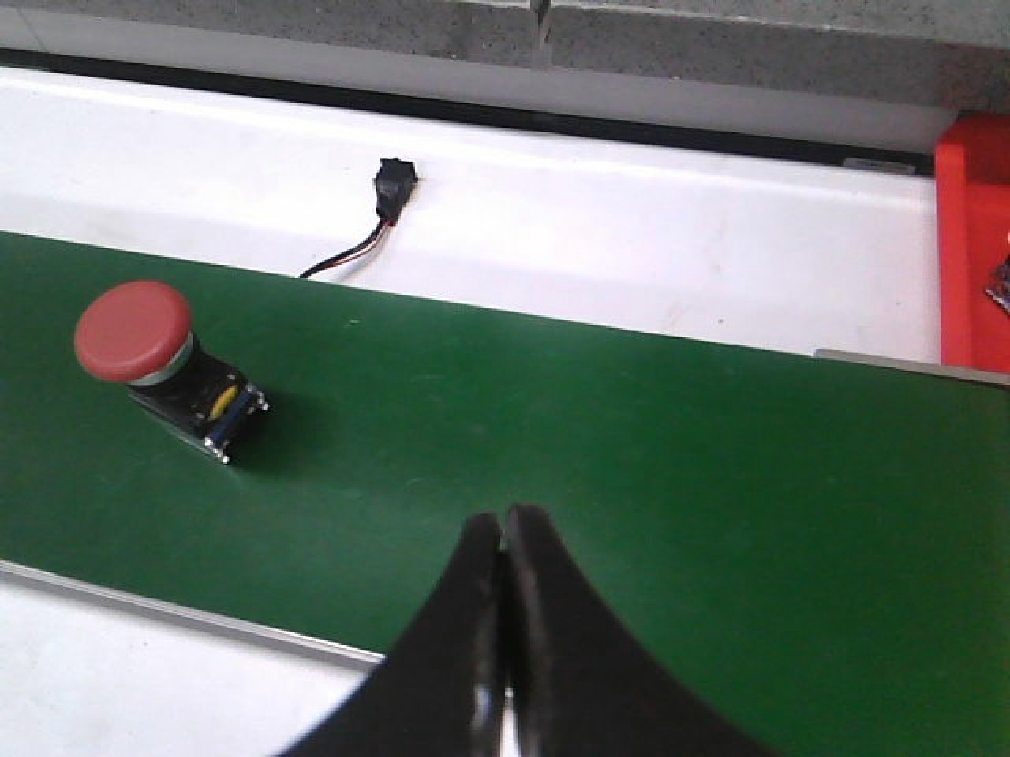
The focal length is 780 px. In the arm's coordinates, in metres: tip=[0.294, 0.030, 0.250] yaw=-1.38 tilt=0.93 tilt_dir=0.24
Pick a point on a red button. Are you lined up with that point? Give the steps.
Red button: at (131, 331)
Where the gripper would land if lowered straight down: (555, 731)
Gap right in the image ≈ -0.124 m
Gap up in the image ≈ 0.105 m
Image right, in the arm's axes = (cos(yaw), sin(yaw)) = (cos(-1.38), sin(-1.38)) = (0.190, -0.982)
Image up, in the arm's axes = (-sin(yaw), cos(yaw)) = (0.982, 0.190)
Move = gap right · image right + gap up · image up = -0.124 · (0.190, -0.982) + 0.105 · (0.982, 0.190) = (0.080, 0.142) m
Target = tip + move = (0.294, 0.030) + (0.080, 0.142) = (0.374, 0.172) m
Length of the move = √(0.080² + 0.142²) = 0.163 m
Lined up (within 0.02 m)? 0.163 ≥ 0.02, so no
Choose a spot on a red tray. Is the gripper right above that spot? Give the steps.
Red tray: at (972, 150)
Where the gripper would land if lowered straight down: (555, 731)
Gap right in the image ≈ 0.231 m
Gap up in the image ≈ 0.274 m
Image right, in the arm's axes = (cos(yaw), sin(yaw)) = (cos(-1.38), sin(-1.38)) = (0.190, -0.982)
Image up, in the arm's axes = (-sin(yaw), cos(yaw)) = (0.982, 0.190)
Move = gap right · image right + gap up · image up = 0.231 · (0.190, -0.982) + 0.274 · (0.982, 0.190) = (0.313, -0.175) m
Target = tip + move = (0.294, 0.030) + (0.313, -0.175) = (0.607, -0.145) m
Length of the move = √(0.313² + (-0.175)²) = 0.359 m
Lined up (within 0.02 m)? 0.359 ≥ 0.02, so no
